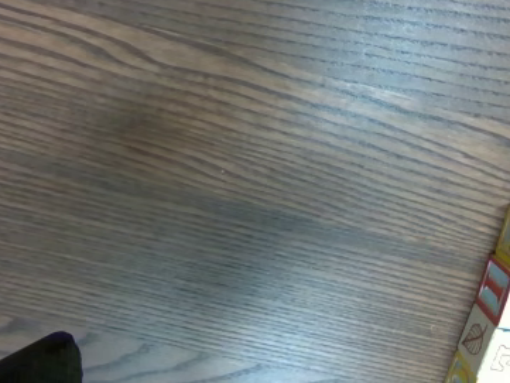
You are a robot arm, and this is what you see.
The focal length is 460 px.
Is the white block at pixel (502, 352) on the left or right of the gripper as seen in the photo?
Right, judging by the image.
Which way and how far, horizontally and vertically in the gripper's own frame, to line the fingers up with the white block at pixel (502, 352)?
Move 9.7 centimetres right and 10.4 centimetres down.
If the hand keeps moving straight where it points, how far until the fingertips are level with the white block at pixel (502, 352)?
That'd be 10.6 centimetres.
